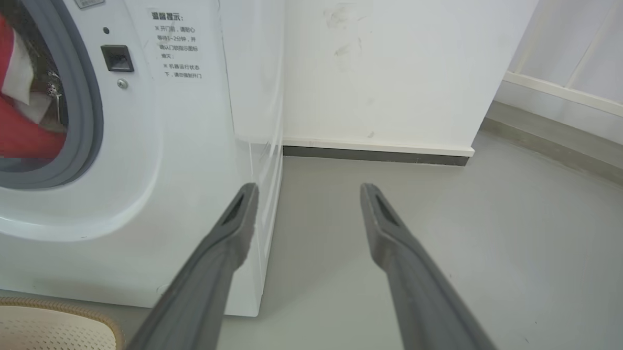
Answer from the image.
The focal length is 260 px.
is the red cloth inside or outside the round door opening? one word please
inside

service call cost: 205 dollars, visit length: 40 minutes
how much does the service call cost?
the service call costs 205 dollars.

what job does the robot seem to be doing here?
doing the laundry

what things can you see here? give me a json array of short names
["washing machine", "clothes", "basket", "floor", "wall", "gripper fingers"]

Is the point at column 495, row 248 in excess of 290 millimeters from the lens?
Yes.

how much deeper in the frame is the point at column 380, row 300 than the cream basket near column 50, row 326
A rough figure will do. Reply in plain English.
Just about 178 millimeters.

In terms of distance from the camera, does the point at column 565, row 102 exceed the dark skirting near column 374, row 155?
Yes.

